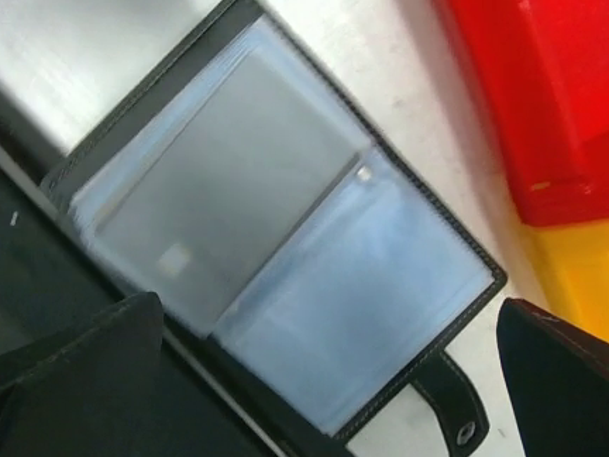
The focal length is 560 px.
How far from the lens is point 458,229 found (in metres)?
0.22

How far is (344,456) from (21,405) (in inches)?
7.37

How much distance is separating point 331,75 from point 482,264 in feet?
0.32

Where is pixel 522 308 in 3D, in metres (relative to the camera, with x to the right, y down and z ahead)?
(0.052, 0.019, 0.128)

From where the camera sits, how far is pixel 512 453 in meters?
0.25

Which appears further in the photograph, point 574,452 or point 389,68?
point 389,68

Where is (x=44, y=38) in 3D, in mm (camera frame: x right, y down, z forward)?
(-88, -64, 194)

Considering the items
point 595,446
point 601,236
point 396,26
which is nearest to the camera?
point 595,446

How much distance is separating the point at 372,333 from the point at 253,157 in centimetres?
8.5

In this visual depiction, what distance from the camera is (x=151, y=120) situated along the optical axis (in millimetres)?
200

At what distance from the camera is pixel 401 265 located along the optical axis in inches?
8.61

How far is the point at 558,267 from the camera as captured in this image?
0.20 metres

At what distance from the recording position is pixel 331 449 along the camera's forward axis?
9.59 inches

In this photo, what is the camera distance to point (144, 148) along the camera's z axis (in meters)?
0.20

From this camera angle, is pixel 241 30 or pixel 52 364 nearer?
pixel 52 364

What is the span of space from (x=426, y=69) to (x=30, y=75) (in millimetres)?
142

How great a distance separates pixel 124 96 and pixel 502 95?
131 mm

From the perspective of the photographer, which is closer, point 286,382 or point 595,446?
point 595,446

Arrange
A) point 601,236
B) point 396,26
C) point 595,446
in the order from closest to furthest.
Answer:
point 595,446, point 601,236, point 396,26

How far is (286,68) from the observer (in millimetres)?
202

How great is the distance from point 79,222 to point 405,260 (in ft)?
0.40

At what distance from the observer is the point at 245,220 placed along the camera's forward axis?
0.20 m

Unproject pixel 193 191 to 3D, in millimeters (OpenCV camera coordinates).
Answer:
(-39, -13, 201)
